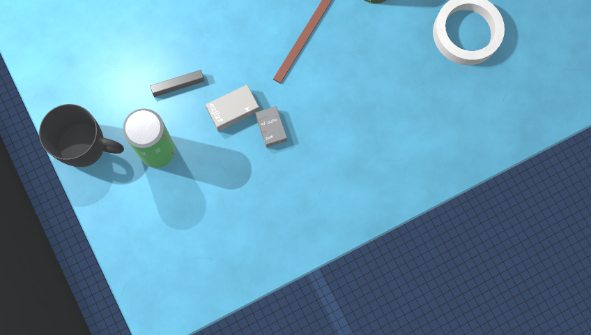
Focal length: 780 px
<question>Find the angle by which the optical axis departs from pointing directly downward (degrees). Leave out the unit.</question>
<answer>12</answer>
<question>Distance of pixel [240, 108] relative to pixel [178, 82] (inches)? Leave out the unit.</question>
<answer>4.0</answer>
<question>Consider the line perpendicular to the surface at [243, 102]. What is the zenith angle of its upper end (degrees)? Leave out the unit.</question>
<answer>0</answer>
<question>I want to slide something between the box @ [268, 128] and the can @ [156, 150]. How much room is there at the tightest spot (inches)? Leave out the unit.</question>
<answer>5.0</answer>
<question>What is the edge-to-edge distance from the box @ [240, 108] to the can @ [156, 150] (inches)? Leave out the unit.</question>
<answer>2.6</answer>
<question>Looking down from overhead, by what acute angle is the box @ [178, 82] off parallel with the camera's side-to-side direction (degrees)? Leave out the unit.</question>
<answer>19</answer>
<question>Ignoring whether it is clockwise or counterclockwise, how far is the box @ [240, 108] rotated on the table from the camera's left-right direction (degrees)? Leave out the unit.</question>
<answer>27</answer>
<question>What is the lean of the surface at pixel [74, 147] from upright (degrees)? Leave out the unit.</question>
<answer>90</answer>
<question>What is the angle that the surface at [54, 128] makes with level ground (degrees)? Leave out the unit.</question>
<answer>85</answer>
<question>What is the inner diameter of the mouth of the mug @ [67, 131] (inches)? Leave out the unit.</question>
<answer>3.0</answer>
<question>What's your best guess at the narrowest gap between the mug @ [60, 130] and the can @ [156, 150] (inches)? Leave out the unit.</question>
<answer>0.6</answer>
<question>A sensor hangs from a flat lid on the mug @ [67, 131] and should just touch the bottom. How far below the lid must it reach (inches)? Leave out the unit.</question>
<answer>3.1</answer>
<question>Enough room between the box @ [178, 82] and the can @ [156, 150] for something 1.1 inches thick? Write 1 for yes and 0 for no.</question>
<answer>1</answer>
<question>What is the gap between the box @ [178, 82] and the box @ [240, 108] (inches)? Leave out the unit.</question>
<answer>1.6</answer>
